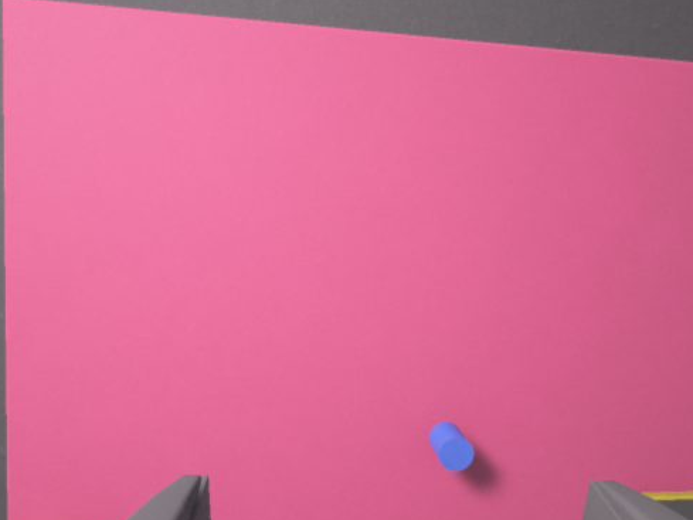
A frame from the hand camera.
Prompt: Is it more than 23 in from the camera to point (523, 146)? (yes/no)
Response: no

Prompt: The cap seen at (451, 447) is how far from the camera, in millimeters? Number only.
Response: 326

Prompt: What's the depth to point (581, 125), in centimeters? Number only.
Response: 34.0

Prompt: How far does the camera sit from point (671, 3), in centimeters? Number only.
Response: 110.5

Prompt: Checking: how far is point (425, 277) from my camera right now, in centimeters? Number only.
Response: 34.0

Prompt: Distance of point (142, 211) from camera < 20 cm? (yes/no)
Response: no

